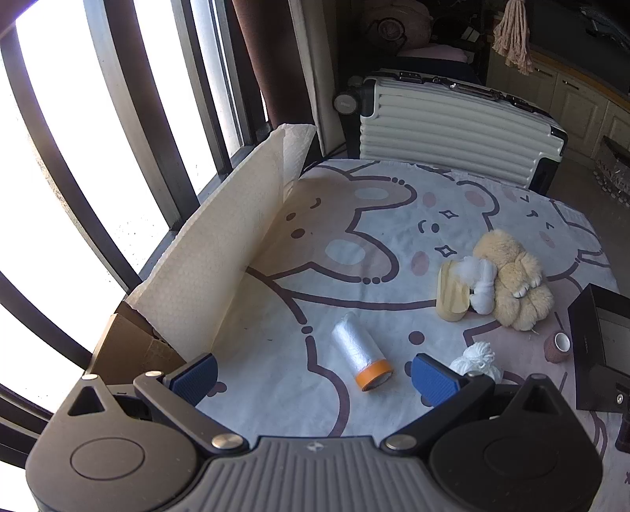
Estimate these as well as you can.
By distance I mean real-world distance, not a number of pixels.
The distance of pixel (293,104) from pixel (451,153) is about 351mm.
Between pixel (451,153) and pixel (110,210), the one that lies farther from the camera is pixel (451,153).
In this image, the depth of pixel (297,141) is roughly 505mm.
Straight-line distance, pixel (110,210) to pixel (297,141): 351mm.
